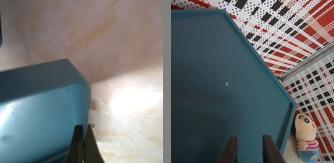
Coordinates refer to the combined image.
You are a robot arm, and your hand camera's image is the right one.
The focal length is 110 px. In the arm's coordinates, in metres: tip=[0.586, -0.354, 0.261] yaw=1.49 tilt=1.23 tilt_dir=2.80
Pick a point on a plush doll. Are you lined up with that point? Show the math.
Plush doll: at (306, 138)
Spot straight below the gripper: (231, 146)
Offset right in the image ≈ 0.407 m
Offset up in the image ≈ 0.080 m
Image right, in the arm's axes = (cos(yaw), sin(yaw)) = (cos(1.49), sin(1.49)) = (0.081, 0.997)
Image up, in the arm's axes = (-sin(yaw), cos(yaw)) = (-0.997, 0.081)
Move = offset right × image right + offset up × image up = 0.407 × (0.081, 0.997) + 0.080 × (-0.997, 0.081) = (-0.047, 0.412) m
Goal = tip + move = (0.586, -0.354) + (-0.047, 0.412) = (0.539, 0.058) m
Distance to move = √((-0.047)² + 0.412²) = 0.415 m
Lined up (within 0.02 m)? 0.415 ≥ 0.02, so no
